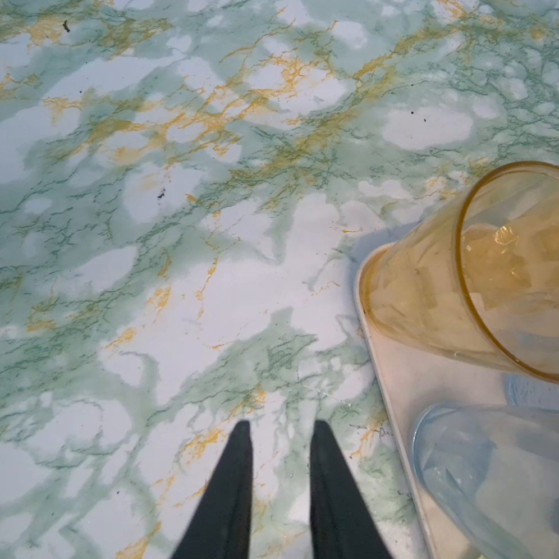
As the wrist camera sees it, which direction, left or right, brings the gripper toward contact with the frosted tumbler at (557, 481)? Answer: Right.
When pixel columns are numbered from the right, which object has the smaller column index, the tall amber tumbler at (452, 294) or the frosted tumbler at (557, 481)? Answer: The frosted tumbler.
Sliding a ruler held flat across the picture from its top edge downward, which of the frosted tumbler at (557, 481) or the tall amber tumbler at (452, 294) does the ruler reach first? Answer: The tall amber tumbler.
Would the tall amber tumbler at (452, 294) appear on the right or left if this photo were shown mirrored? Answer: Left.
